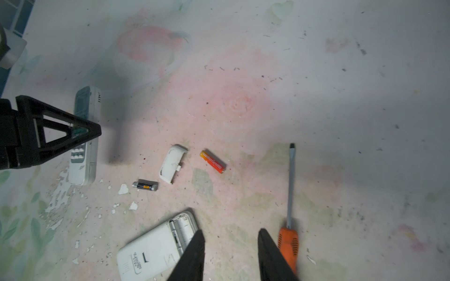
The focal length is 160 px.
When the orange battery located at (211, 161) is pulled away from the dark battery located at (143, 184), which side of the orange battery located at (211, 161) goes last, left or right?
Left.

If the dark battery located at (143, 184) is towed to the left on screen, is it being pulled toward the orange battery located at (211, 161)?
No.

